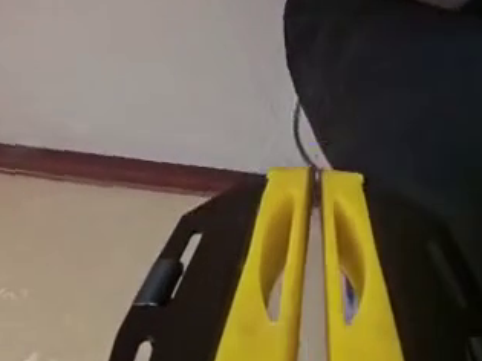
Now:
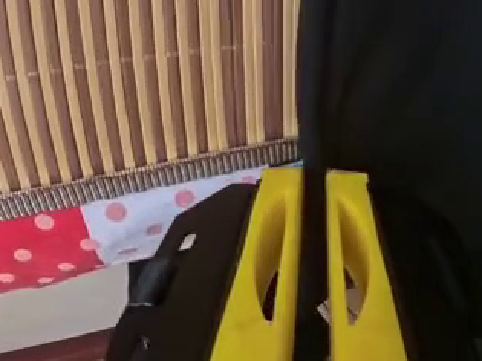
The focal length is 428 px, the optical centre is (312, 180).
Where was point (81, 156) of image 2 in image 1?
out of view
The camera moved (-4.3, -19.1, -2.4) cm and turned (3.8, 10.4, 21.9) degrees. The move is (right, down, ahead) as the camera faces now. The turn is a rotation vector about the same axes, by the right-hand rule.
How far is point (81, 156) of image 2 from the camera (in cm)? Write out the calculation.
In image 1: out of view, so can't triangulate
Depth by eye ≈ 16.5 cm
